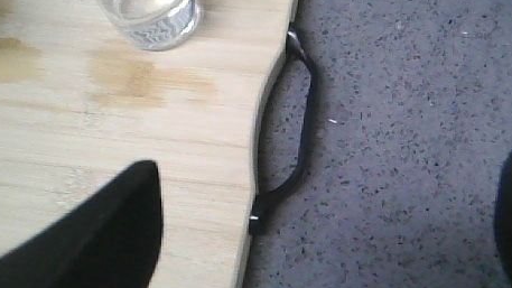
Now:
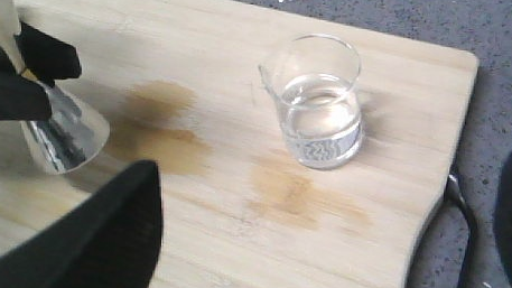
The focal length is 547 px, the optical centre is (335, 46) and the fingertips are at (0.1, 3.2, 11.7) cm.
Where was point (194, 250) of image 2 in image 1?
[40, 150]
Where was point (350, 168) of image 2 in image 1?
[190, 44]
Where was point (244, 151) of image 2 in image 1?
[78, 47]
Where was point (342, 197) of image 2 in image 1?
[186, 72]
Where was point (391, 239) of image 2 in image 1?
[238, 99]
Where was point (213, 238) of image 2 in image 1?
[58, 135]
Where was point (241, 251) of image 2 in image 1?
[90, 141]
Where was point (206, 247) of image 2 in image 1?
[53, 144]
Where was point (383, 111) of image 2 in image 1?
out of view
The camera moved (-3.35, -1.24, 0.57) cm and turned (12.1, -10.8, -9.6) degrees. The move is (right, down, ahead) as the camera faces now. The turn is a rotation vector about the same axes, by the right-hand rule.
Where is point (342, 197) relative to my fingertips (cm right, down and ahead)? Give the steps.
In image 1: (186, 72)
Lens distortion: small
Corrected for the turn = (186, 72) rotated by (-12.1, 10.8, 9.6) degrees = (278, 171)
Disparity in x = 278 − 342 = -64 px
Pixels from centre = 278 − 335 = -57 px
Depth = (focal length × move right − pixels from centre × move ahead) ÷ disparity = (547 × (-3.35) − (-57) × 0.57) ÷ (-64) = (-1832.45 − (-32.49)) ÷ (-64) = -1799.96 ÷ (-64) = 28.1 cm
Right of the camera = (x − centre x) × depth ÷ focal length = (342 − 335) × 28.1 ÷ 547 = 0.4 cm
Down from the camera = (y − centre y) × depth ÷ focal length = (197 − 46) × 28.1 ÷ 547 = 7.8 cm
Offset = (right, down, depth) − fingertips = (0.4, 7.8, 28.1) − (0.1, 3.2, 11.7) = (0.3, 4.6, 16.4) cm
Between the fingers? no
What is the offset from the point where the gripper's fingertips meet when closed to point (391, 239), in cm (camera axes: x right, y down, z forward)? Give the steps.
In image 1: (238, 99)
Lens distortion: small
Corrected for the turn = (238, 99) rotated by (-12.1, 10.8, 9.6) degrees = (323, 209)
Disparity in x = 323 − 391 = -68 px
Pixels from centre = 323 − 335 = -12 px
Depth = (focal length × move right − pixels from centre × move ahead) ÷ disparity = (547 × (-3.35) − (-12) × 0.57) ÷ (-68) = (-1832.45 − (-6.84)) ÷ (-68) = -1825.61 ÷ (-68) = 26.8 cm
Right of the camera = (x − centre x) × depth ÷ focal length = (391 − 335) × 26.8 ÷ 547 = 2.7 cm
Down from the camera = (y − centre y) × depth ÷ focal length = (239 − 46) × 26.8 ÷ 547 = 9.5 cm
Offset = (right, down, depth) − fingertips = (2.7, 9.5, 26.8) − (0.1, 3.2, 11.7) = (2.6, 6.3, 15.1) cm
Between the fingers? no
